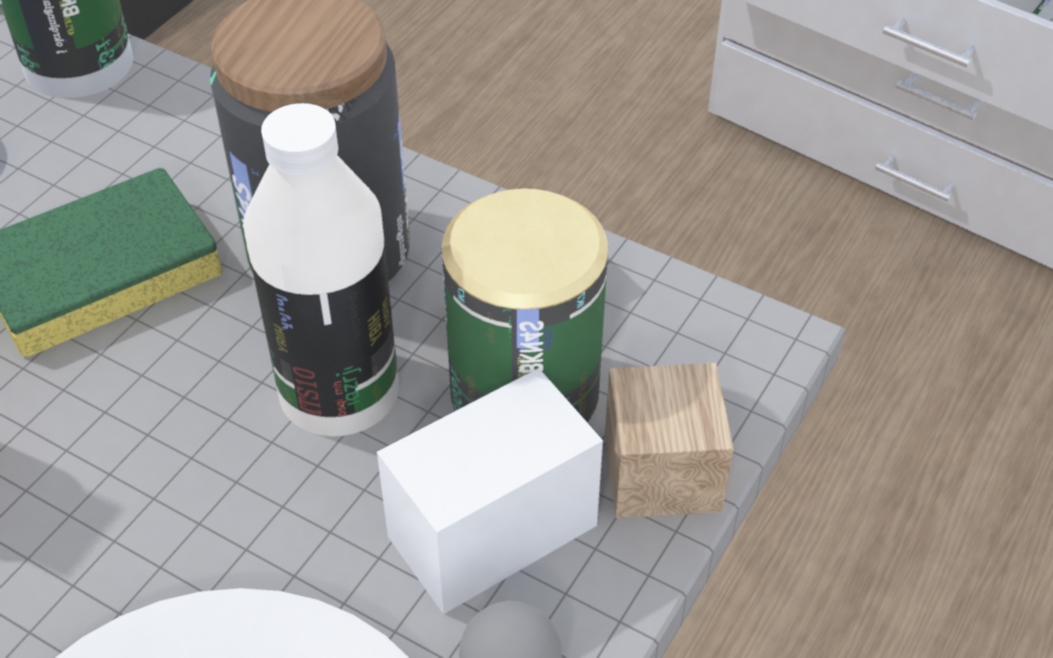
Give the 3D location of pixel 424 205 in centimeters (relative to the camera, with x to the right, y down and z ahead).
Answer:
(-5.7, -7.0, 80.1)

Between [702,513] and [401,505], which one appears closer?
[401,505]

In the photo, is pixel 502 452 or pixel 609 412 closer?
pixel 502 452

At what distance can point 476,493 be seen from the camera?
0.592 metres

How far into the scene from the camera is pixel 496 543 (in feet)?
2.015

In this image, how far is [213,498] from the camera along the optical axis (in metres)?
0.669

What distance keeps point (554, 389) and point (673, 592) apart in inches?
4.18

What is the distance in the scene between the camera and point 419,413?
2.306 feet

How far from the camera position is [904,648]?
1.586 meters

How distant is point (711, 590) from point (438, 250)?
0.959m

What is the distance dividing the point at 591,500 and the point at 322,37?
9.82 inches

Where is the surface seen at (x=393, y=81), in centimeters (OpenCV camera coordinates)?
(-6.4, -11.9, 68.1)

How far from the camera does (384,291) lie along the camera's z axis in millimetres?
649

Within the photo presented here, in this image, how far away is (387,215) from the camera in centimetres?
72.2

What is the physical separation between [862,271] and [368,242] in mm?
1459

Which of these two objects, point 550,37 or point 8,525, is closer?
point 8,525

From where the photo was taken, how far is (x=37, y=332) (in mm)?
717
